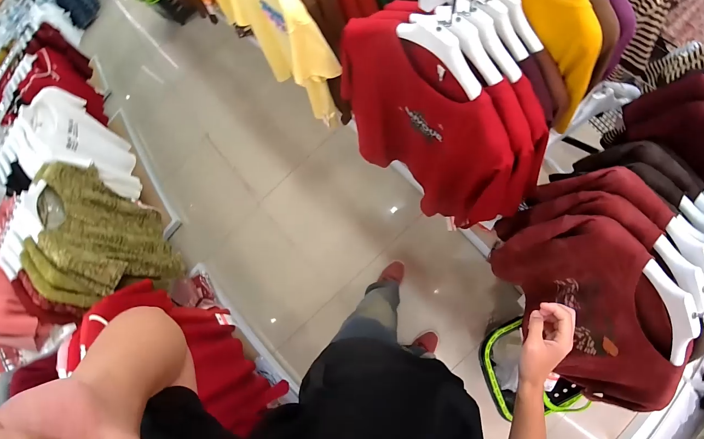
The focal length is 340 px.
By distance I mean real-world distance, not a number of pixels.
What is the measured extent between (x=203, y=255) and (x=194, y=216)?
0.879 ft

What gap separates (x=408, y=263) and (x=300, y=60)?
106.9 centimetres

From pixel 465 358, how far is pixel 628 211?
109.1 centimetres

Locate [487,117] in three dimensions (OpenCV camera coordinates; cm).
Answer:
(20.2, -15.8, 47.1)

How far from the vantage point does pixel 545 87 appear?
0.479m

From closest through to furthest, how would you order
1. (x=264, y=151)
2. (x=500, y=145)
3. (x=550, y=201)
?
(x=500, y=145) < (x=550, y=201) < (x=264, y=151)

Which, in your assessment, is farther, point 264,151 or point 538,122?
point 264,151

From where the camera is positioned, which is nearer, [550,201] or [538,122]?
[538,122]

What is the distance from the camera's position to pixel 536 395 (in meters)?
0.390

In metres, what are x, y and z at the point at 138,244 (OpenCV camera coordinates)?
(-0.723, 0.071, 0.980)

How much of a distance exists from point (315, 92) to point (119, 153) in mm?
949

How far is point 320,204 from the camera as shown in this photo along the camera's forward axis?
5.409 feet

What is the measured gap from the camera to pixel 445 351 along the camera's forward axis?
1.353 meters

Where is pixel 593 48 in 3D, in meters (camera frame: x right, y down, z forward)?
(0.368, -0.282, 0.383)

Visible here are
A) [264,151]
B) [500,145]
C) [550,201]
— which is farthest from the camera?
[264,151]

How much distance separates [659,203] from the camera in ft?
1.194

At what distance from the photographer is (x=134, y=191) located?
3.917ft

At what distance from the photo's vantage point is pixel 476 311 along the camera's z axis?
1401 mm

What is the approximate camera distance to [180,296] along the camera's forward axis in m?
1.466

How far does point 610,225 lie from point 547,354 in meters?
0.230

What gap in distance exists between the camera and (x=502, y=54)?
0.459 m

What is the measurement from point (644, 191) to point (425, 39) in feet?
1.354
